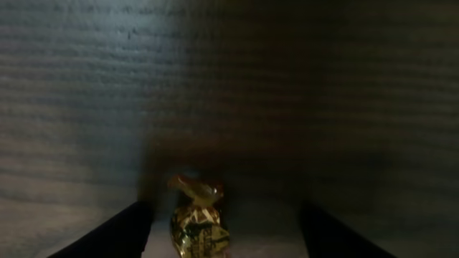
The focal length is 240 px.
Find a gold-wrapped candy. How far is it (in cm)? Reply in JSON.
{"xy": [199, 236], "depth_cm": 7.8}
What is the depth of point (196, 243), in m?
0.078
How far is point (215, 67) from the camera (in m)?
0.070
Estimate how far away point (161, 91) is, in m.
0.073
